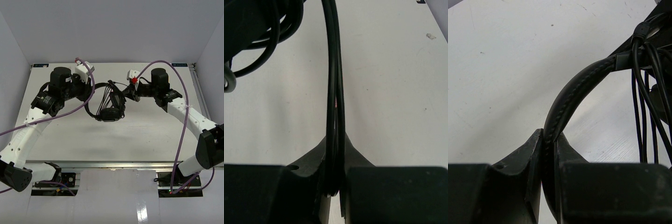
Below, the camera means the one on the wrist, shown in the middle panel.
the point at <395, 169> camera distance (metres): 0.034
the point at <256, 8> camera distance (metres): 0.066
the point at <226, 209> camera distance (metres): 0.031
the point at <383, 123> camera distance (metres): 0.413
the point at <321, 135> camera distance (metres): 0.384
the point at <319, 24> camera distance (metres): 0.515
